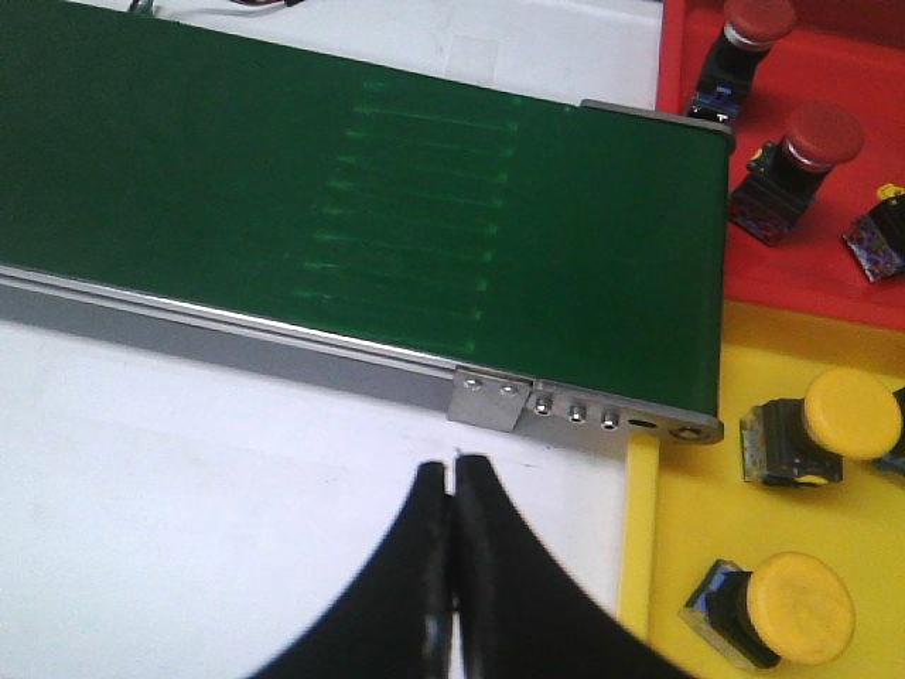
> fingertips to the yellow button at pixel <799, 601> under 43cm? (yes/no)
Yes
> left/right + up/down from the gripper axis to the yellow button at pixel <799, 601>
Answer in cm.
12.2cm to the right, 11.0cm down
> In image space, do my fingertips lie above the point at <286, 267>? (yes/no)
No
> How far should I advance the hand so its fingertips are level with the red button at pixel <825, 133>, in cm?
Roughly 25.7cm
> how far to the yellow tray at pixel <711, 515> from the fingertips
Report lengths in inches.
Roughly 10.3in
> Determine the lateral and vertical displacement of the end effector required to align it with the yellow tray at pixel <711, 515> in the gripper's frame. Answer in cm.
12.3cm to the right, 13.4cm down
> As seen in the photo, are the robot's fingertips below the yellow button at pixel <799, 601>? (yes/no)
No
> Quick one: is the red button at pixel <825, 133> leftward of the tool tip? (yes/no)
No
